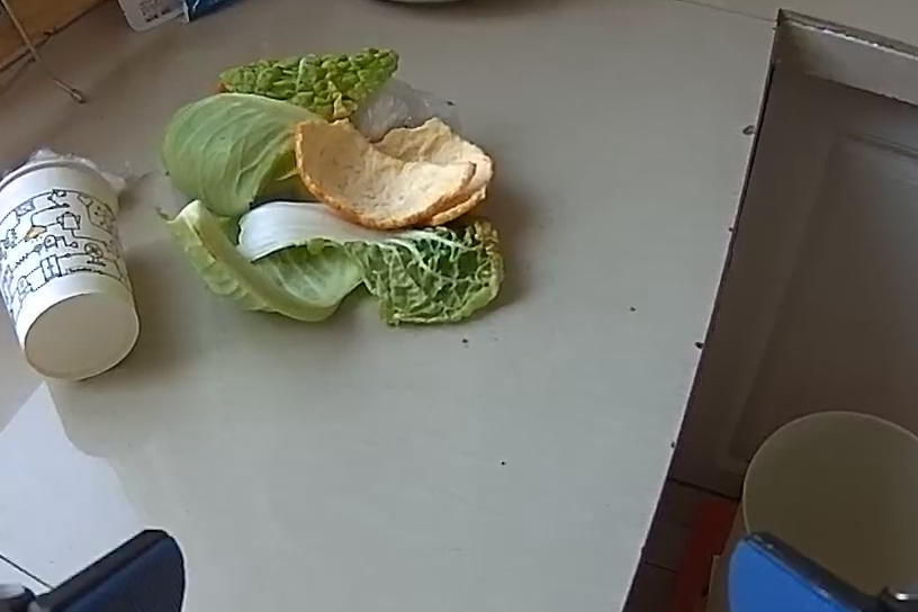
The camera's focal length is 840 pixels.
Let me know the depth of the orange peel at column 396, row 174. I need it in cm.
41.7 cm.
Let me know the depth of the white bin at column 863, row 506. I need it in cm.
84.6 cm.
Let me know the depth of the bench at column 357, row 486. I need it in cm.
31.7 cm.
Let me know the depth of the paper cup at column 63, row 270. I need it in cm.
32.4 cm.
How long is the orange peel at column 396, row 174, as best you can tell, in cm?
9.5 cm.
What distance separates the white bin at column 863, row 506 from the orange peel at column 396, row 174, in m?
0.698 m.
